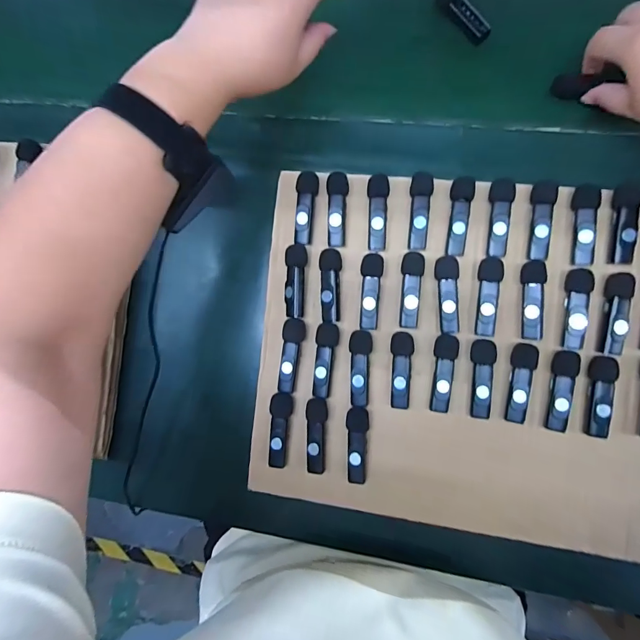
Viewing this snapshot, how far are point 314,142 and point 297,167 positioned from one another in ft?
0.107

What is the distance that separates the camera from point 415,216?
32.9cm

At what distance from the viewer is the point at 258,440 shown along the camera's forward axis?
358 millimetres

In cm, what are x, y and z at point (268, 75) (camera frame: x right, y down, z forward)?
(-3.8, -17.9, 28.6)

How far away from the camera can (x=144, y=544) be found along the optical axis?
3.679 feet

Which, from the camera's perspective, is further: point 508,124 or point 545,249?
point 508,124

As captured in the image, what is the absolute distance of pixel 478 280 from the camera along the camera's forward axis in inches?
12.92

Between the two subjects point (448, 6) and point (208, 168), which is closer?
point (208, 168)

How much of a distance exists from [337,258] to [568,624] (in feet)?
3.673

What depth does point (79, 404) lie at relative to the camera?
0.736 feet

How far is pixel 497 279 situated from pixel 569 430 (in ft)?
0.452

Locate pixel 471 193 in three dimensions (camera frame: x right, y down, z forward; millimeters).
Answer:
(126, -105, 325)

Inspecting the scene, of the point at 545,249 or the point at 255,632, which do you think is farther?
the point at 545,249

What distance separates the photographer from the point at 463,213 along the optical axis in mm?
325

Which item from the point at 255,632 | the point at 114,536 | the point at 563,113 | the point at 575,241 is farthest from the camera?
the point at 114,536

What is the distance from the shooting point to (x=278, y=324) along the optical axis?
1.195 feet

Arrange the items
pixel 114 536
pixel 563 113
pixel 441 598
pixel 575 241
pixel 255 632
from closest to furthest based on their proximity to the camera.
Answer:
1. pixel 255 632
2. pixel 441 598
3. pixel 575 241
4. pixel 563 113
5. pixel 114 536

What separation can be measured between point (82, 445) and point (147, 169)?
6.57 inches

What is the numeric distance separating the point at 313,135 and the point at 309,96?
4.0cm

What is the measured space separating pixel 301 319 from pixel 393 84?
266mm

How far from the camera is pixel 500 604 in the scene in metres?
0.383

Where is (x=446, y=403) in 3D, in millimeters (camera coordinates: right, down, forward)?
(105, 69, 324)

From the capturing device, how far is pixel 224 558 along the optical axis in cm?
43.8
